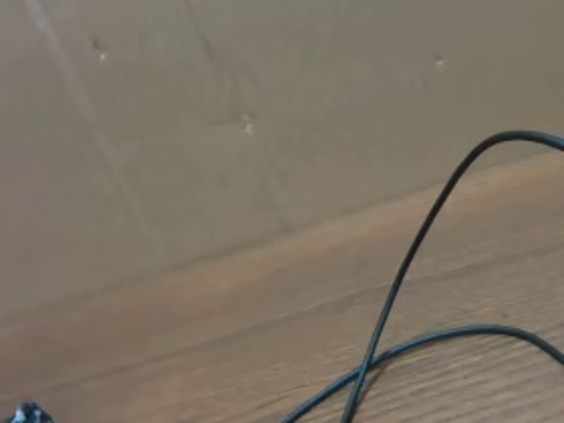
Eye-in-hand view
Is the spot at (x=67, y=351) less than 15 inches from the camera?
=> no
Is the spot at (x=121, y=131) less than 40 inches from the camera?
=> yes
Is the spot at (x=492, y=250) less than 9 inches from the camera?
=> no
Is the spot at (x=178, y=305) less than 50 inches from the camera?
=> yes
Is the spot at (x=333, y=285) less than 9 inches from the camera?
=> no
